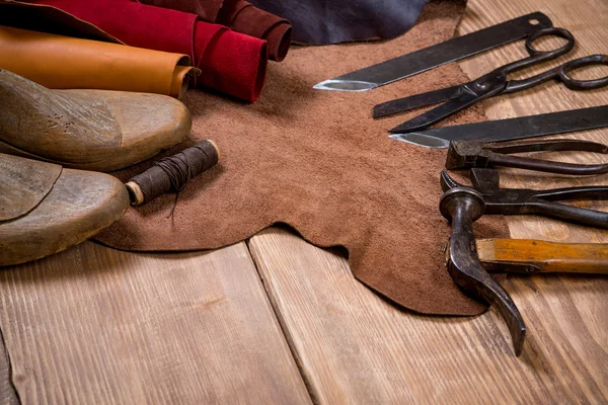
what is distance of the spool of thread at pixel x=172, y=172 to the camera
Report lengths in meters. 0.789 m or so.
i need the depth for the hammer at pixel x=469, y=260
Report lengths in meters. About 0.734 m from the camera.
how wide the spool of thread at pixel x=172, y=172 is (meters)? Maybe 0.026 m.
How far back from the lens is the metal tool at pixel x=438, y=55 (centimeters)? Approximately 94.2 cm.
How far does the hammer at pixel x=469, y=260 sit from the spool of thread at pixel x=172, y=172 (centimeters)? About 22.5 cm apart.
